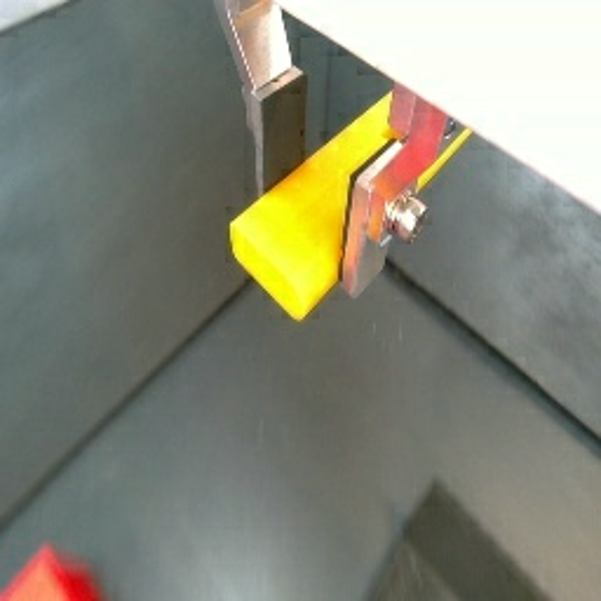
In this image, the depth of point <111, 397> is roughly 0.293 meters.
Of point <38, 120> and point <280, 41>, the more distant from the viewpoint is point <38, 120>.
From where the picture was taken, point <280, 36> is about 0.137 meters away.
